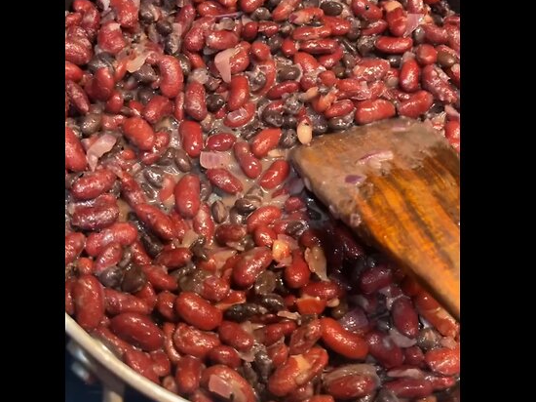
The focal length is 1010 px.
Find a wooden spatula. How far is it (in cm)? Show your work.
Position in the image: (395, 195)
Endpoints: (337, 133), (459, 318)
Size in pixels = √((459 - 337)² + (318 - 133)²) = 222 px
True size ≈ 11.1 cm
Depth = focal length · true size / size in pixels = 1010 · 11.1 / 222 = 50.5 cm
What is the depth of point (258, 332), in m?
0.52
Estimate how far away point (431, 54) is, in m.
0.62
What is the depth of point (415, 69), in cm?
61.1
